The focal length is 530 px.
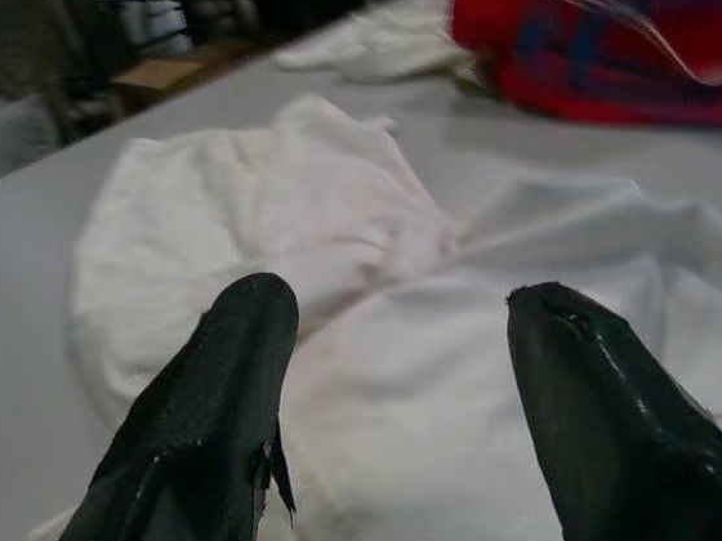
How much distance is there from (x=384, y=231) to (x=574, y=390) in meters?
0.258

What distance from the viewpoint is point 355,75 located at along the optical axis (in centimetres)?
57.1

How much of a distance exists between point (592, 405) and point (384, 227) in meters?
0.270

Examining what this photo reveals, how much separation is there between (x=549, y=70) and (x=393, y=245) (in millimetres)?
243

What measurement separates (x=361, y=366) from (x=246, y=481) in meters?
0.142

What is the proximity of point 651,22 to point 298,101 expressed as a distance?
30.8cm

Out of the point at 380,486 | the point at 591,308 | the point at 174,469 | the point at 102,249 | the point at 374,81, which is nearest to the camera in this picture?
the point at 174,469

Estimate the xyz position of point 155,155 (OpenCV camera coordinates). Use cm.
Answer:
(-19.3, -10.9, 48.8)

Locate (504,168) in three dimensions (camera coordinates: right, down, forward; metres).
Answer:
(0.103, -0.074, 0.375)

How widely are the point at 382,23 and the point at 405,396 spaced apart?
57.1 centimetres

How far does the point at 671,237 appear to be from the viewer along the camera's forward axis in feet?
0.828

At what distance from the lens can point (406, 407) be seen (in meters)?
0.196

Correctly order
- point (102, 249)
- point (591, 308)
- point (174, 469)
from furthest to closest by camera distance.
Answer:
point (102, 249)
point (591, 308)
point (174, 469)

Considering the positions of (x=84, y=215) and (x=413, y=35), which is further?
(x=413, y=35)

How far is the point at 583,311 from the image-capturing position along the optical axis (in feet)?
0.261

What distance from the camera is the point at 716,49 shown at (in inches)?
15.02

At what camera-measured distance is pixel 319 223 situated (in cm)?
35.2

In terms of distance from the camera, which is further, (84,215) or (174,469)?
(84,215)

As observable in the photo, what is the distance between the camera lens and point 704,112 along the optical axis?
37.4 centimetres

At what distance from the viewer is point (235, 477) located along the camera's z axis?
67mm

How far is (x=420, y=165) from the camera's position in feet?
1.302

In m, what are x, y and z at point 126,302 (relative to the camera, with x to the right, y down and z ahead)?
(-0.144, 0.019, 0.320)

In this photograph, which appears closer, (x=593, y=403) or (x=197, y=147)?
(x=593, y=403)
